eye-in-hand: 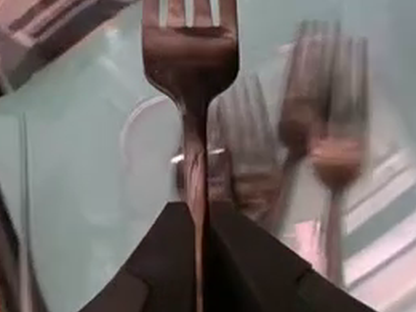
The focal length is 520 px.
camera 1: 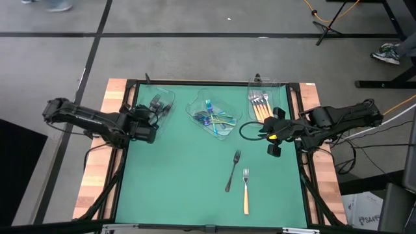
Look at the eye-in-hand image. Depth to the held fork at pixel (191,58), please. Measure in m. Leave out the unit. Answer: 0.121
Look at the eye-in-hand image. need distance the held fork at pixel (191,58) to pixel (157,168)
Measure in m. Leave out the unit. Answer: 0.171
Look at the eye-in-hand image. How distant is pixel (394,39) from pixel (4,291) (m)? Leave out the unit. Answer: 0.250
